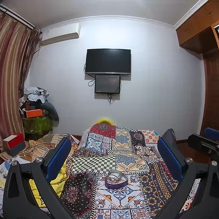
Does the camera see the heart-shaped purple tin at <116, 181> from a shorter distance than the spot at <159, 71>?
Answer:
Yep.
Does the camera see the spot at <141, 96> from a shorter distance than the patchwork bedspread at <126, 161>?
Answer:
Nope.
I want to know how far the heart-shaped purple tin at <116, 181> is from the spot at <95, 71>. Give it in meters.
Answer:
Roughly 1.520 m.
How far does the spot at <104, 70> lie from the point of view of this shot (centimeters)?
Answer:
Roughly 155.3 cm.
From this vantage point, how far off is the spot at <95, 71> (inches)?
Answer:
Roughly 61.5 in.
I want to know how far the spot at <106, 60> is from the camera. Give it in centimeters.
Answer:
Roughly 152.8 cm.
